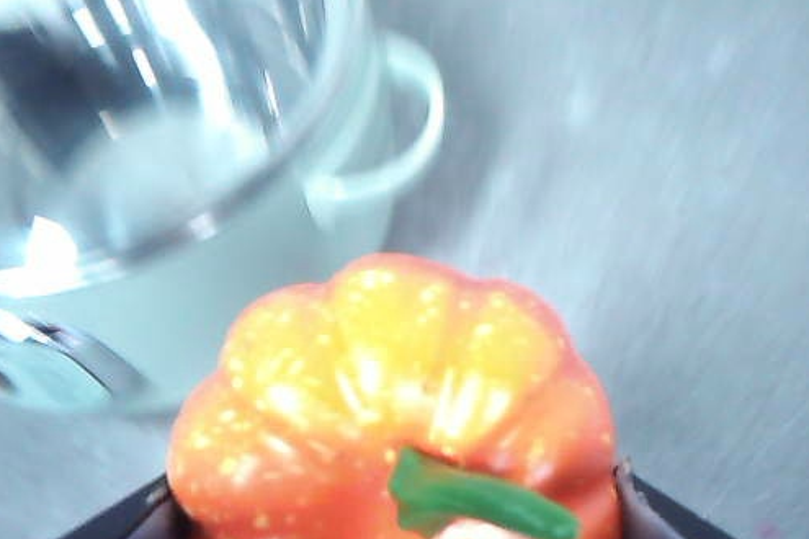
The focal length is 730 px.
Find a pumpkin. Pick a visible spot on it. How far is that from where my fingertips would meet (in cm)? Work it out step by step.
Where the fingertips would meet: pixel (399, 487), depth ≈ 13.4 cm
Pumpkin: pixel (394, 487), depth ≈ 9.7 cm
Ahead = object depth − fingertip depth = 9.7 − 13.4 = -3.7 cm
Right of the fingertips ≈ -0.1 cm
Down from the fingertips ≈ -0.7 cm
Distance = √(ahead² + right² + down²) = √((-3.7)² + (-0.1)² + (-0.7)²) = 3.8 cm
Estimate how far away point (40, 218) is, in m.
0.366
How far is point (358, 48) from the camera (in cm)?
27.6
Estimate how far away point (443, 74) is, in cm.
44.4
